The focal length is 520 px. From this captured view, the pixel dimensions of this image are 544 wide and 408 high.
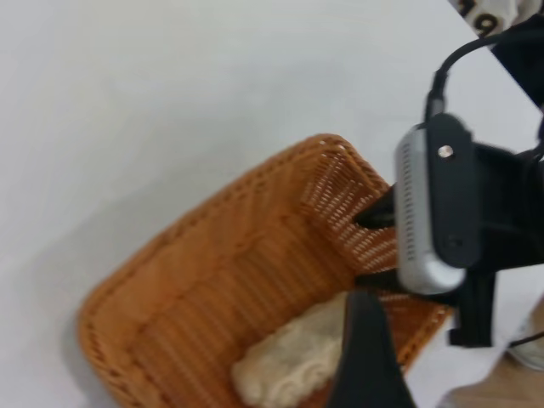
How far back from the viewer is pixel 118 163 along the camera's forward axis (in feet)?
1.64

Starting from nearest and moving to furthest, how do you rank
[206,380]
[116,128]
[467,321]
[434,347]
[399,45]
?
[206,380]
[467,321]
[116,128]
[434,347]
[399,45]

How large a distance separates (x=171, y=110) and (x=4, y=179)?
0.563 feet

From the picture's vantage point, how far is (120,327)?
404 millimetres

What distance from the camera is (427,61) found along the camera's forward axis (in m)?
0.73

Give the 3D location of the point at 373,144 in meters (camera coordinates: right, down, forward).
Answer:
(0.116, -0.079, 0.634)

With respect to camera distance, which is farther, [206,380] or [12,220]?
[12,220]

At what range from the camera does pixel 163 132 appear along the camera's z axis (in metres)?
0.53

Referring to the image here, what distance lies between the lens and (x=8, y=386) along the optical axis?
39.9cm

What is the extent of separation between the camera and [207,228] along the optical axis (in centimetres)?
42.9

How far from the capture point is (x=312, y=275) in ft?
1.70

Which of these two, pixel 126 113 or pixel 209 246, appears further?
pixel 126 113

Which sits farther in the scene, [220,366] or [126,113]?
[126,113]

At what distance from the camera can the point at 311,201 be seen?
538mm

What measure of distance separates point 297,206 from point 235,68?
182 mm

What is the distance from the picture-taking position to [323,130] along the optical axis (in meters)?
0.61

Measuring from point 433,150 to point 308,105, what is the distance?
34.7 cm

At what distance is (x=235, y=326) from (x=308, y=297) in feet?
1.33

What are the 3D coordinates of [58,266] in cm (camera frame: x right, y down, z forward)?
(-18.6, 4.8, 44.4)

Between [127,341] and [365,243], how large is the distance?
242 millimetres

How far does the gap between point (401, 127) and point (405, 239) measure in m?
0.41

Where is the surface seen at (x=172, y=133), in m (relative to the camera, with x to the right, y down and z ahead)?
(-0.109, -0.079, 0.533)

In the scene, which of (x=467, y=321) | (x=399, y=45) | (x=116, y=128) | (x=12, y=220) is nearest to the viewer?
(x=467, y=321)
